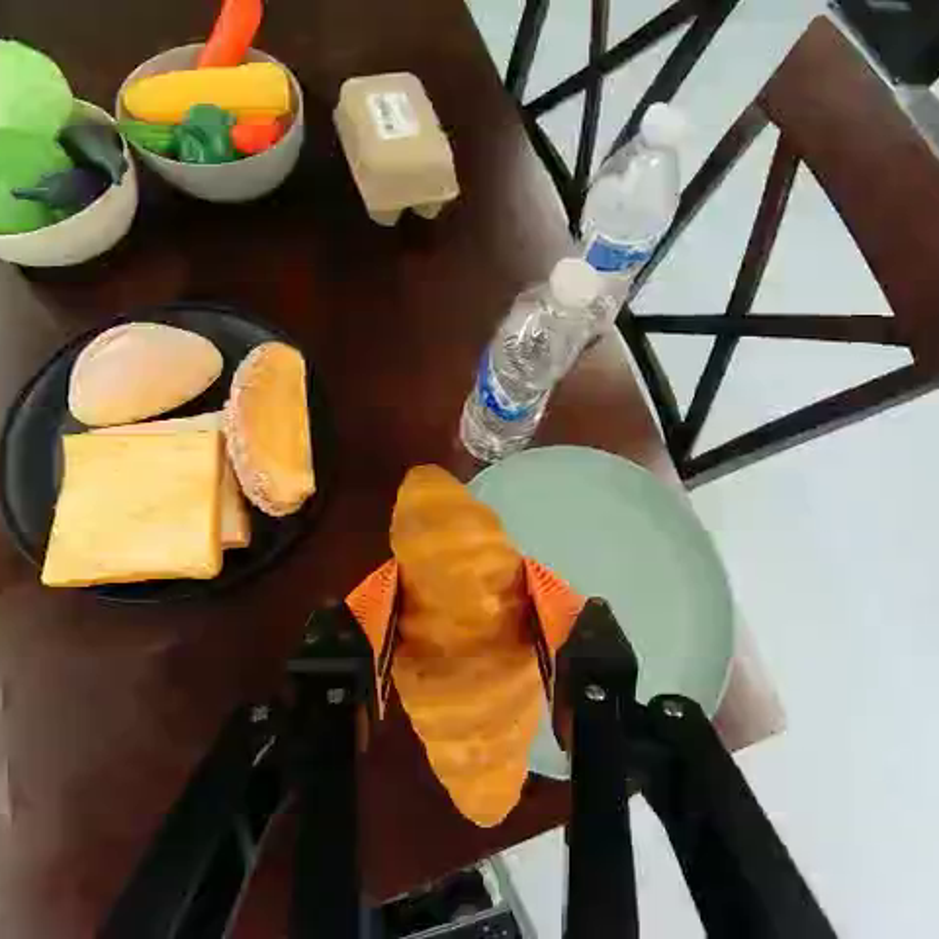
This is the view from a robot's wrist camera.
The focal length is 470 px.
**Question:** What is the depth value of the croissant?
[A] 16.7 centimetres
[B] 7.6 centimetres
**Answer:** A

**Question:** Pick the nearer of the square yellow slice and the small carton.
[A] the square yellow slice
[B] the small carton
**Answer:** A

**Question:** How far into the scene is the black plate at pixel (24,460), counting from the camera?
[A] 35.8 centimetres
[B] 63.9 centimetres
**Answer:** A

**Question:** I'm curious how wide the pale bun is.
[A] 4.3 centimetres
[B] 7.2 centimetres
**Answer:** B

